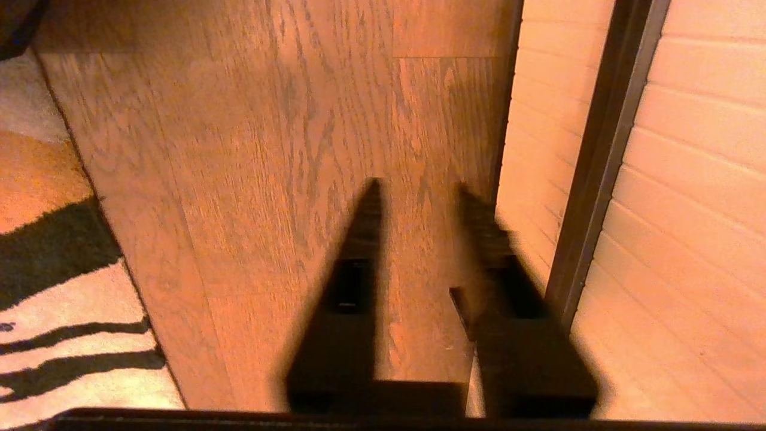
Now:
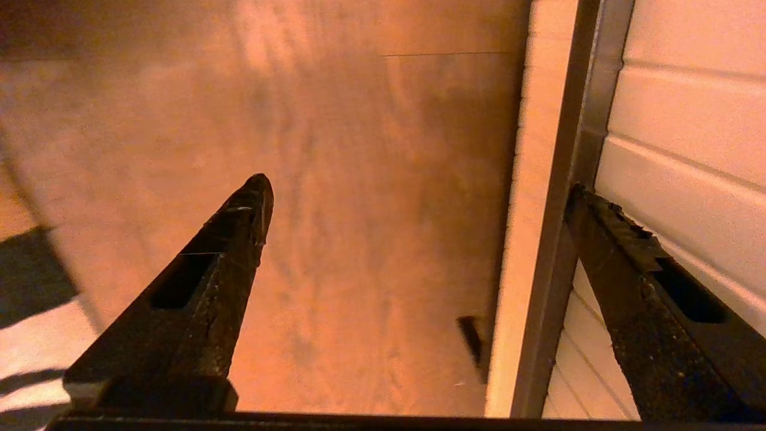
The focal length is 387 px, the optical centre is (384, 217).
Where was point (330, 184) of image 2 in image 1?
[345, 165]
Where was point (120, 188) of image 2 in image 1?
[165, 164]
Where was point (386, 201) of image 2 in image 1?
[393, 182]
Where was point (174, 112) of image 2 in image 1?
[216, 100]
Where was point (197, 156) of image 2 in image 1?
[233, 138]
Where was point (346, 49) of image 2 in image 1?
[364, 51]
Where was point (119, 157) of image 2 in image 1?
[166, 137]
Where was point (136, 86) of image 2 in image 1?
[186, 77]
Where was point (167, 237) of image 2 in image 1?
[202, 208]
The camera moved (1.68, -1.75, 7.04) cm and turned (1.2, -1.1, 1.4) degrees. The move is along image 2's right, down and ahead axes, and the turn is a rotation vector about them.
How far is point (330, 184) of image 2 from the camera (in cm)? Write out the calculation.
Same point in image 1: (345, 165)
Lens distortion: small
Without the rotation = (345, 165) rotated by (-1.2, 1.1, -1.4) degrees = (351, 174)
Shift in x = 351 - 330 = 21 px
Pixels from centre = 351 - 384 = -33 px
Depth = (focal length * move right - pixels from centre * move ahead) / shift = (387 * 1.68 - (-33) * 7.04) / 21 = (650.16 - (-232.32)) / 21 = 882.48 / 21 = 42.0 cm
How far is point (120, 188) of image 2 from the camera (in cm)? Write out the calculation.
Same point in image 1: (165, 164)
Lens distortion: small
Without the rotation = (165, 164) rotated by (-1.2, 1.1, -1.4) degrees = (174, 178)
Shift in x = 174 - 120 = 54 px
Pixels from centre = 174 - 384 = -210 px
Depth = (focal length * move right - pixels from centre * move ahead) / shift = (387 * 1.68 - (-210) * 7.04) / 54 = (650.16 - (-1478.4)) / 54 = 2128.56 / 54 = 39.4 cm
